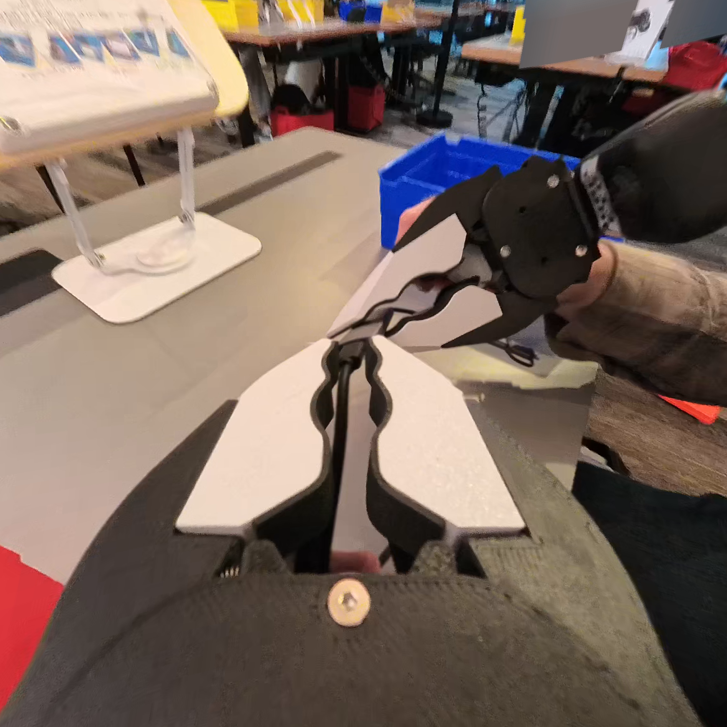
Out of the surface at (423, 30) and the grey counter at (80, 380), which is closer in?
The grey counter at (80, 380)
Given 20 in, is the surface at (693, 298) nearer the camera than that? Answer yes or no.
Yes
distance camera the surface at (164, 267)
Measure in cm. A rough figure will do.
About 43 cm
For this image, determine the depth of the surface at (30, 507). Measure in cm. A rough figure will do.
About 24 cm
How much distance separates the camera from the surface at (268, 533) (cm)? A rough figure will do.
About 6 cm
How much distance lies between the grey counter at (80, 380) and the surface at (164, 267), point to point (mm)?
About 180 mm
